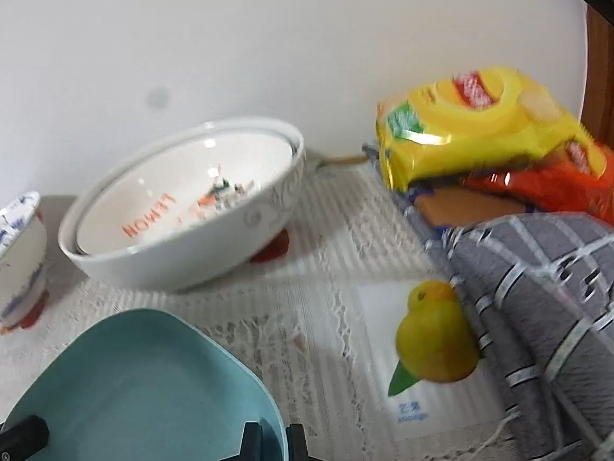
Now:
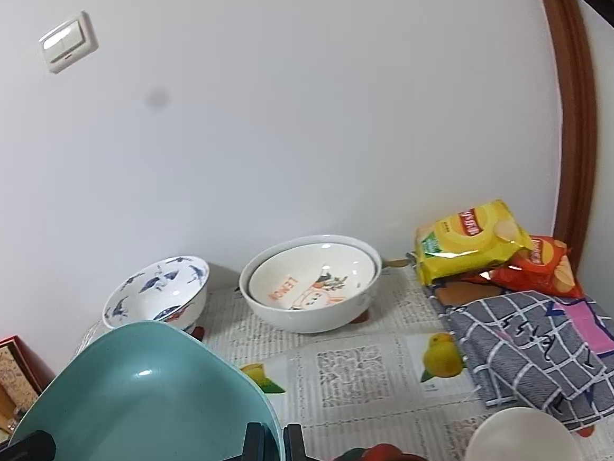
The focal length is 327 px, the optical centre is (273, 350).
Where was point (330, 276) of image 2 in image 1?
[228, 185]
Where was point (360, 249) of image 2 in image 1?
[273, 133]
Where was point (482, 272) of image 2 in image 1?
[497, 173]
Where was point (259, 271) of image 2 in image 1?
[106, 197]
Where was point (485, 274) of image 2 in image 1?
[501, 179]
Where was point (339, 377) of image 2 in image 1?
hidden
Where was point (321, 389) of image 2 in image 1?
hidden
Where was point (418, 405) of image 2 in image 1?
[379, 458]
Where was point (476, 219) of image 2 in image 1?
[483, 85]
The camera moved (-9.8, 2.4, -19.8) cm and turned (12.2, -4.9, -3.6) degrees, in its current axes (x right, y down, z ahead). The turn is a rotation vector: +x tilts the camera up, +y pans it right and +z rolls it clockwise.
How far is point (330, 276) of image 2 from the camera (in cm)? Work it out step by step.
In image 1: (228, 185)
Lens distortion: too large to triangulate
Estimated depth ≈ 49.5 cm
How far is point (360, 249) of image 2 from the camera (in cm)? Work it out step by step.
In image 1: (273, 133)
Lens distortion: too large to triangulate
Estimated depth ≈ 45.2 cm
